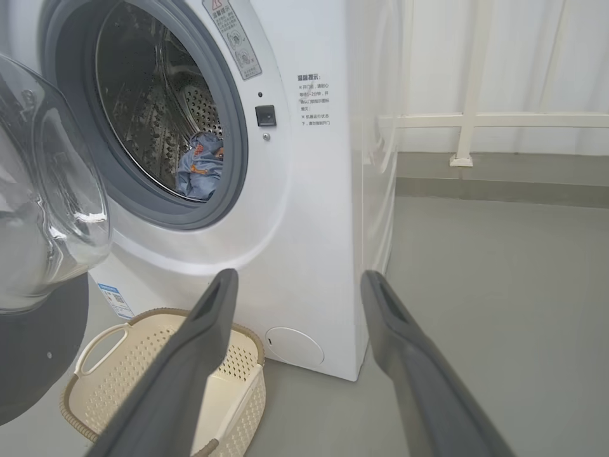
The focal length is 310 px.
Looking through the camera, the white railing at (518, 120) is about 105.7 centimeters away.
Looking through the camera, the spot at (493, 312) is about 66.6 centimeters away.
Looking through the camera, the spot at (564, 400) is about 48.8 centimeters away.
